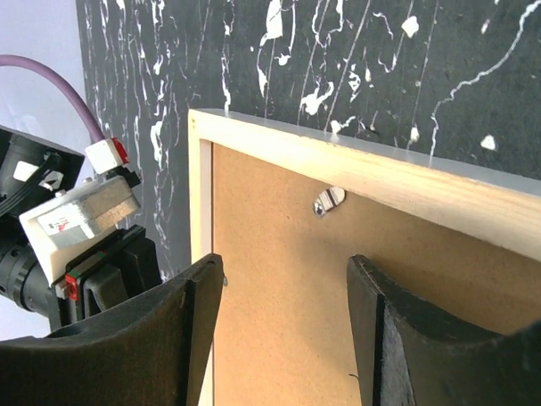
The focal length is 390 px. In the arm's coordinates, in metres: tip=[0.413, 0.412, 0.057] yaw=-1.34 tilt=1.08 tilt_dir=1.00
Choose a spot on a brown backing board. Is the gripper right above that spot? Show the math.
Brown backing board: pixel (284, 369)
Where the gripper would land: (334, 251)
Error right in the picture ≈ -0.041 m
Error up in the picture ≈ -0.078 m
Picture right, in the arm's axes = (cos(yaw), sin(yaw)) = (cos(-1.34), sin(-1.34)) = (0.229, -0.973)
Picture up, in the arm's axes = (-sin(yaw), cos(yaw)) = (0.973, 0.229)
Move = error right · picture right + error up · picture up = -0.041 · (0.229, -0.973) + (-0.078) · (0.973, 0.229) = (-0.085, 0.022) m
Goal = tip + move = (0.413, 0.412) + (-0.085, 0.022) = (0.328, 0.434) m
Length of the move = √((-0.085)² + 0.022²) = 0.088 m
Lined up (within 0.02 m)? 0.088 ≥ 0.02, so no
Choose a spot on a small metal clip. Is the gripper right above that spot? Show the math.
Small metal clip: pixel (331, 196)
Where the gripper would land: (334, 251)
Error right in the picture ≈ 0.003 m
Error up in the picture ≈ 0.024 m
Picture right, in the arm's axes = (cos(yaw), sin(yaw)) = (cos(-1.34), sin(-1.34)) = (0.229, -0.973)
Picture up, in the arm's axes = (-sin(yaw), cos(yaw)) = (0.973, 0.229)
Move = error right · picture right + error up · picture up = 0.003 · (0.229, -0.973) + 0.024 · (0.973, 0.229) = (0.024, 0.003) m
Goal = tip + move = (0.413, 0.412) + (0.024, 0.003) = (0.437, 0.415) m
Length of the move = √(0.024² + 0.003²) = 0.024 m
Lined up (within 0.02 m)? 0.024 ≥ 0.02, so no
